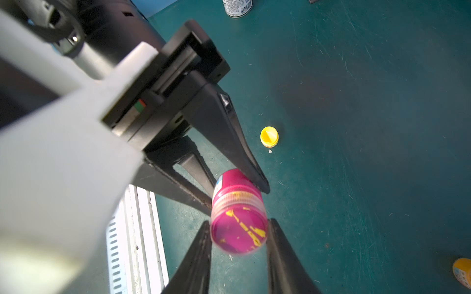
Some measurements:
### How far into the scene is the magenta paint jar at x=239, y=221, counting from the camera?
8.7 cm

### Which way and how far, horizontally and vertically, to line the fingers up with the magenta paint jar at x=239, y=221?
right 0.1 cm / up 1.3 cm

